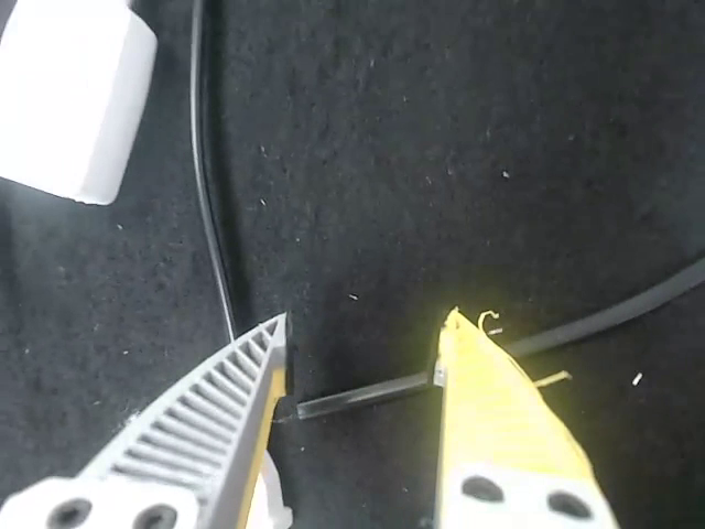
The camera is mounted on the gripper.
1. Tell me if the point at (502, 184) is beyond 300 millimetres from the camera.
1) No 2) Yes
1)
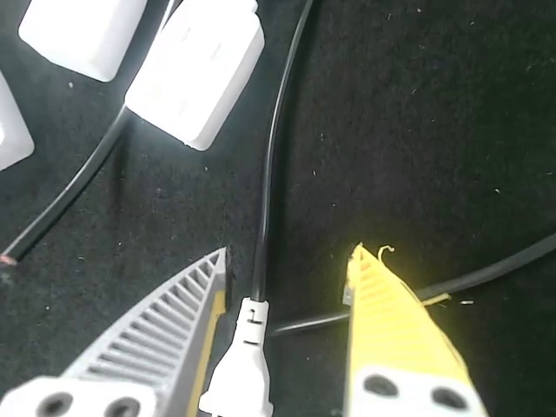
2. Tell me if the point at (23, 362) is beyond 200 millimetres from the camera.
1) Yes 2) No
2)
